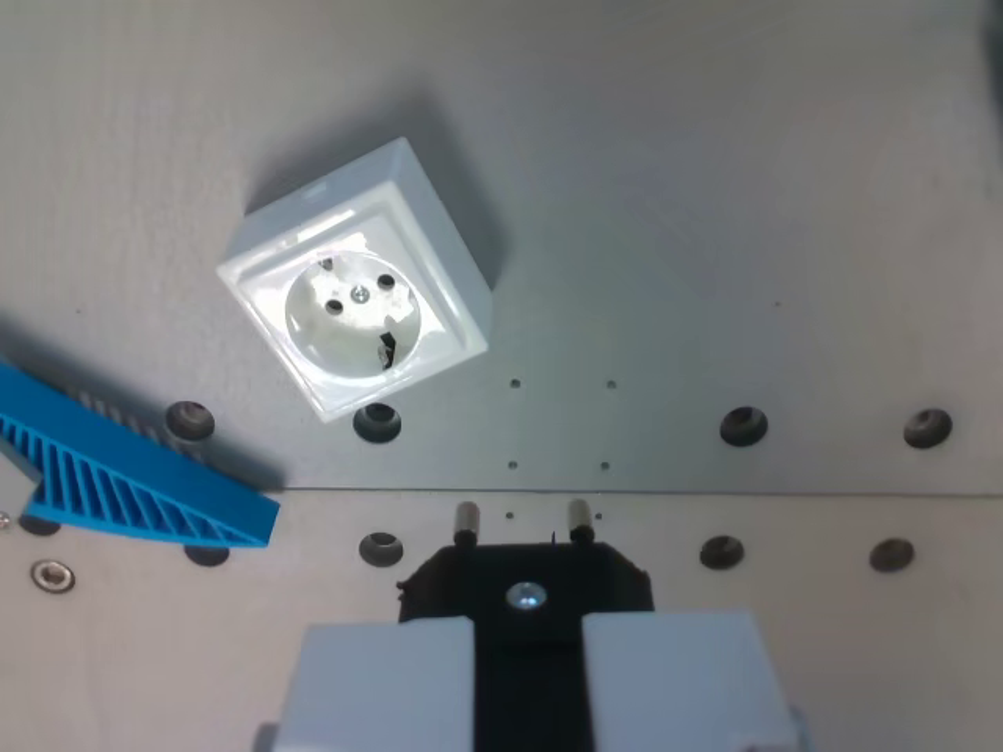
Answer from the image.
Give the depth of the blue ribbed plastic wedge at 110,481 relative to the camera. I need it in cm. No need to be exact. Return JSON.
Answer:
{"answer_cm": 34}
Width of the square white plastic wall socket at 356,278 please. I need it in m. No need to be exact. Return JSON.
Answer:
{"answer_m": 0.07}
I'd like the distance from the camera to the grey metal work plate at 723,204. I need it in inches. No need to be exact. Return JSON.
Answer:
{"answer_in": 13}
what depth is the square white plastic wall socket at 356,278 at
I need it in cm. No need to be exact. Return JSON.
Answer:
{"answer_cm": 30}
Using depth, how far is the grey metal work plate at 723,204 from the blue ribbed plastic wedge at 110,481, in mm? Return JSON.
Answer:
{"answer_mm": 233}
